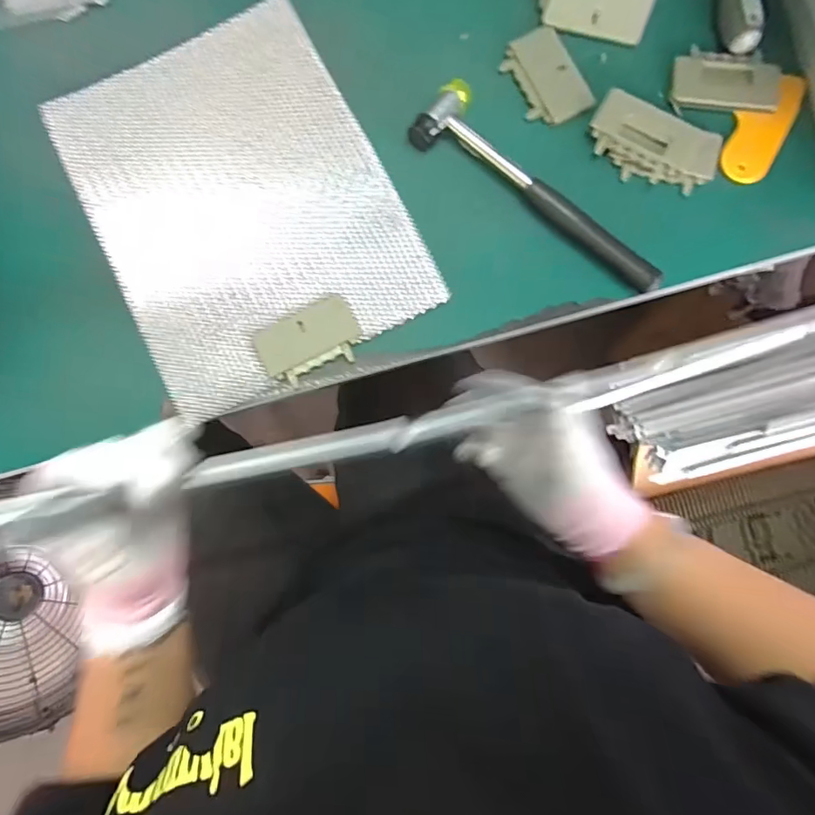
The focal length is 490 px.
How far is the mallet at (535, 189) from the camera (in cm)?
41.9
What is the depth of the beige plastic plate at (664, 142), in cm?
41.7
